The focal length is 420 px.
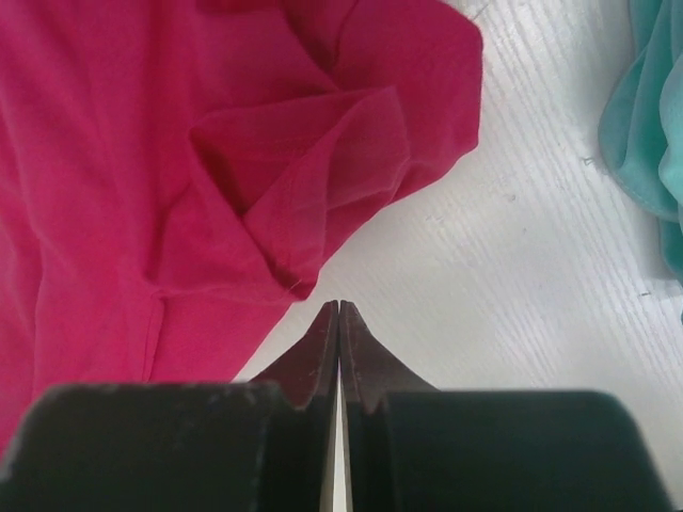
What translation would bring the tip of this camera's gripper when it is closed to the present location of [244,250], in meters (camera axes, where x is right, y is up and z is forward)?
(-0.042, 0.023, 0.036)

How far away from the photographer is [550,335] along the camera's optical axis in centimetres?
21.9

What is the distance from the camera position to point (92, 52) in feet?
0.522

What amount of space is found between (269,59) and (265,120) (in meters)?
0.020

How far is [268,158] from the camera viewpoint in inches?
6.30

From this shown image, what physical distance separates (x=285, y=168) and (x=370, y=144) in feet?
0.122

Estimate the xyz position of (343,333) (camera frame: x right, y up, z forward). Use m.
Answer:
(0.000, -0.019, 0.111)

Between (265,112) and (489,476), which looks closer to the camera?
(489,476)

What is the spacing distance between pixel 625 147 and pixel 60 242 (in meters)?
0.252

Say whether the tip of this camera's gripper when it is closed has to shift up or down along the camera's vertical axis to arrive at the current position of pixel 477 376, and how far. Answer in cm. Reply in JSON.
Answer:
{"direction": "down", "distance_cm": 4.9}

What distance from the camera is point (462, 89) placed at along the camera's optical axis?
14.1 centimetres

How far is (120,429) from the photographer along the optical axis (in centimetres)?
3.1

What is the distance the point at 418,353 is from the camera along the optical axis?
0.788ft

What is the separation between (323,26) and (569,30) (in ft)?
0.293

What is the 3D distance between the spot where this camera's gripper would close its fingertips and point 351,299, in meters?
0.079

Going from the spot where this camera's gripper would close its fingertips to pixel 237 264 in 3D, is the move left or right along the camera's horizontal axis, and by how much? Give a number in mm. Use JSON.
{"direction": "left", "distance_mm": 48}

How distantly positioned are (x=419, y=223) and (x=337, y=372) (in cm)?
12.1

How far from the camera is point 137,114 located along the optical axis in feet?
0.552

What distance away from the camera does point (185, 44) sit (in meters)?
0.152

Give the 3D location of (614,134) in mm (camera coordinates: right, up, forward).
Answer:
(103, 48, 157)

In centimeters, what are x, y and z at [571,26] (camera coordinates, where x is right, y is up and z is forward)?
(8.3, 8.5, 14.9)

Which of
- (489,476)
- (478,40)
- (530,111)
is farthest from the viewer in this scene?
(530,111)

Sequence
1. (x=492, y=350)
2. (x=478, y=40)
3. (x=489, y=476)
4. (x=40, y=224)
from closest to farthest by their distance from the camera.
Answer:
(x=489, y=476)
(x=478, y=40)
(x=40, y=224)
(x=492, y=350)

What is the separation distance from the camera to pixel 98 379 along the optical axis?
0.896ft

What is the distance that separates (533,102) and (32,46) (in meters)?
0.198

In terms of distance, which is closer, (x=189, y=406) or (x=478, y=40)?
(x=189, y=406)

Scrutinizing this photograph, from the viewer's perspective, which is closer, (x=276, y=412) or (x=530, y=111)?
(x=276, y=412)
